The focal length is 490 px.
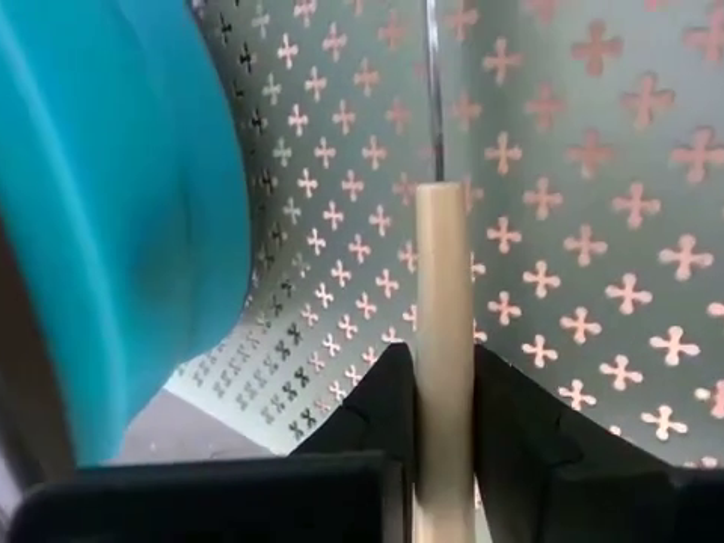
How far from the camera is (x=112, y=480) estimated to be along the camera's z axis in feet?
0.12

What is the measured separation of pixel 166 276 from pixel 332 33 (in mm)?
65

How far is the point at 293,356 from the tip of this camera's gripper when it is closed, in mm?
61

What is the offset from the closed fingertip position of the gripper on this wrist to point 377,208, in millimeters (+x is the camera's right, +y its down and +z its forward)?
(-14, -34, 2)

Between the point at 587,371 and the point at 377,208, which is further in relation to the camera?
the point at 377,208

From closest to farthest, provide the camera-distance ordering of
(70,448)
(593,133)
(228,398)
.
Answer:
(593,133), (70,448), (228,398)

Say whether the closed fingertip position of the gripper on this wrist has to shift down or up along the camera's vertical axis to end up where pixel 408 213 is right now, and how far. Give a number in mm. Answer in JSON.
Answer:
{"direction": "up", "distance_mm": 33}

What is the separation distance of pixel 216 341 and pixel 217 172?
0.179 feet

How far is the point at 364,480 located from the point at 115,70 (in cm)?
9.7

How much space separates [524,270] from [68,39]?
9.3 centimetres

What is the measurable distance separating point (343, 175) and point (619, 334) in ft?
0.22

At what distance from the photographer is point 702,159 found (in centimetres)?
6.6

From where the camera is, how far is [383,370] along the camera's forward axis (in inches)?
3.53

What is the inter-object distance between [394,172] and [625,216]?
4.7 centimetres

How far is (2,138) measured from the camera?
7.9 centimetres

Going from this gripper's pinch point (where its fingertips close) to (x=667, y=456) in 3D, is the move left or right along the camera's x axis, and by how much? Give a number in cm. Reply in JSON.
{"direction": "right", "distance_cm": 3.8}

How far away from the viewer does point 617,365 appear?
85mm

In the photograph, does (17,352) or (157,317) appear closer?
(17,352)

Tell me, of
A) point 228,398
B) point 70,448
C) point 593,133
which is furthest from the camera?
point 228,398

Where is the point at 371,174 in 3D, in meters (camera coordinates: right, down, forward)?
(0.002, -0.021, 0.108)

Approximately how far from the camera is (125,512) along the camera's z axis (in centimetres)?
3.7

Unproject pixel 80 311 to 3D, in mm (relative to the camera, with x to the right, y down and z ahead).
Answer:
(-52, 7, 93)

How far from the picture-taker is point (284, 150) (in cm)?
12.4

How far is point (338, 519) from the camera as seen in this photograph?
0.119 ft

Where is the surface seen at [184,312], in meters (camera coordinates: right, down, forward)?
(-0.045, 0.011, 0.126)

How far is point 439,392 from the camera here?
8.3 cm

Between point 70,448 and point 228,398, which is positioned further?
point 228,398
